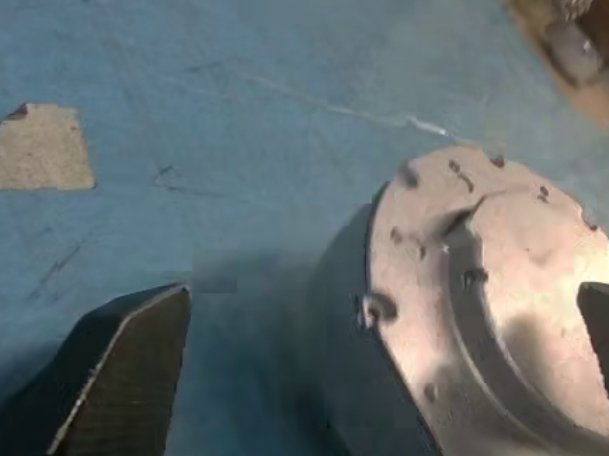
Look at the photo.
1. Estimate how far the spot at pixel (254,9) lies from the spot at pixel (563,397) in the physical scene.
About 19.9 cm
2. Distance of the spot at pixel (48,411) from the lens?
About 6.2 cm
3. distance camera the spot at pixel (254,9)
About 24.0 cm
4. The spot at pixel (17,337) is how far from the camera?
About 10.5 cm
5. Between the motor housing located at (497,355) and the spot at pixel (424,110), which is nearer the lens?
The motor housing located at (497,355)
